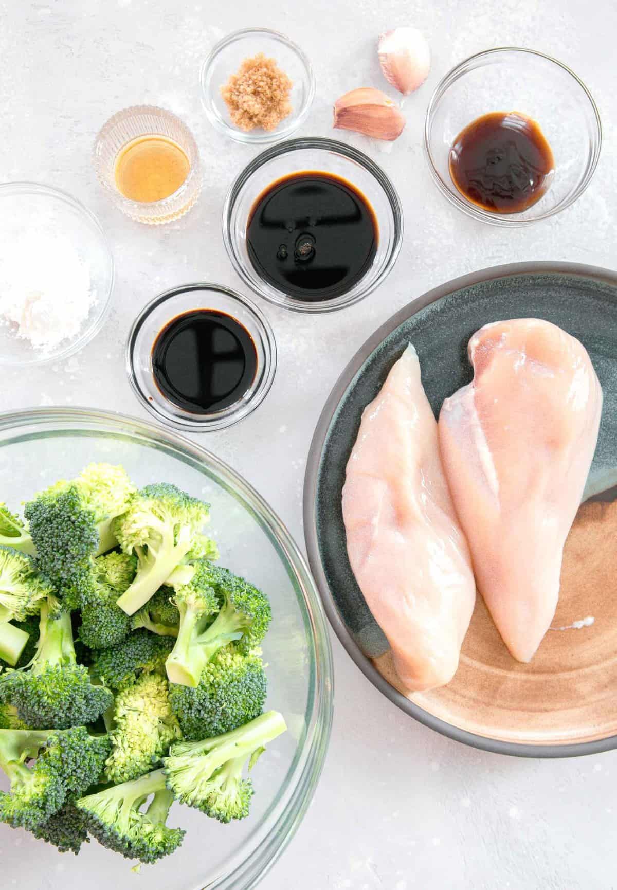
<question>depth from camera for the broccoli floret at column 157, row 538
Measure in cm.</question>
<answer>51.3</answer>
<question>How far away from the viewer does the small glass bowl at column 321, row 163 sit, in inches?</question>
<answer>23.6</answer>
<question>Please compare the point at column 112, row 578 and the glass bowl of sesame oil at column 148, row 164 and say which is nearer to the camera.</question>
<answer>point at column 112, row 578</answer>
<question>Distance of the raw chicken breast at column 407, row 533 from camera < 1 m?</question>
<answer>Yes</answer>
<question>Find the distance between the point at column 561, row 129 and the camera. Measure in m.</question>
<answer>0.604</answer>
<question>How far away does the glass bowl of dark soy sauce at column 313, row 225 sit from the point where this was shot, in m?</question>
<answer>0.587</answer>
